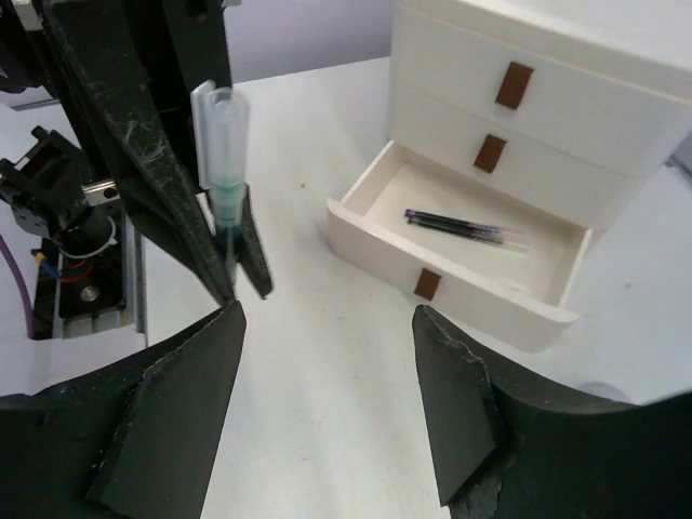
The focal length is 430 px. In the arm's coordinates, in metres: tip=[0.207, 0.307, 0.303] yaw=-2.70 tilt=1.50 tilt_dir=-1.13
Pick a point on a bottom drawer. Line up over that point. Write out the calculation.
Bottom drawer: pixel (505, 292)
Going straight down, the gripper lands at: (338, 463)
Offset right in the image: about 0.153 m
Offset up in the image: about 0.134 m
Image right, in the arm's axes = (cos(yaw), sin(yaw)) = (cos(-2.70), sin(-2.70)) = (-0.904, -0.427)
Image up, in the arm's axes = (-sin(yaw), cos(yaw)) = (0.427, -0.904)
Move = offset right * image right + offset up * image up = 0.153 * (-0.904, -0.427) + 0.134 * (0.427, -0.904) = (-0.081, -0.186) m
Goal = tip + move = (0.207, 0.307) + (-0.081, -0.186) = (0.126, 0.121) m
Length of the move = sqrt((-0.081)^2 + (-0.186)^2) = 0.203 m
Lined up already (within 0.02 m)? 0.203 >= 0.02, so no
